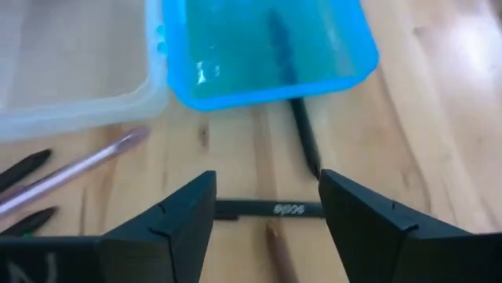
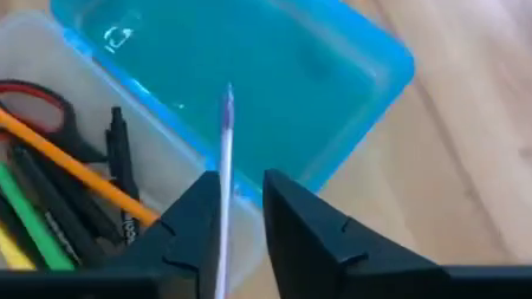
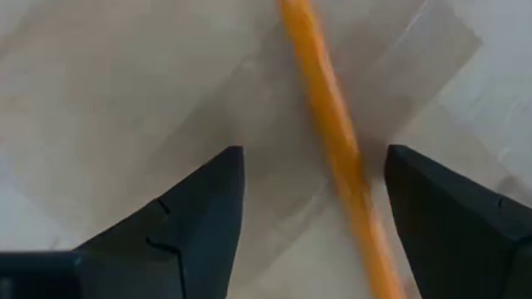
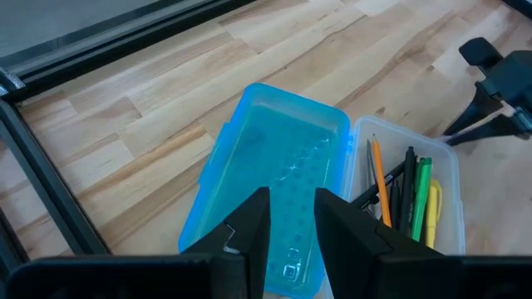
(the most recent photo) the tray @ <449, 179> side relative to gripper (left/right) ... right
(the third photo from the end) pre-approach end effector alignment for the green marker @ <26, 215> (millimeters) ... left: 123 and down: 75
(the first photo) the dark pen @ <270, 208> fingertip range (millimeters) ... 60
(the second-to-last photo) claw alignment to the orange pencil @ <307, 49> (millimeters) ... left: 5 and up: 31
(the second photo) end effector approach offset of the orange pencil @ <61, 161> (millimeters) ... 116
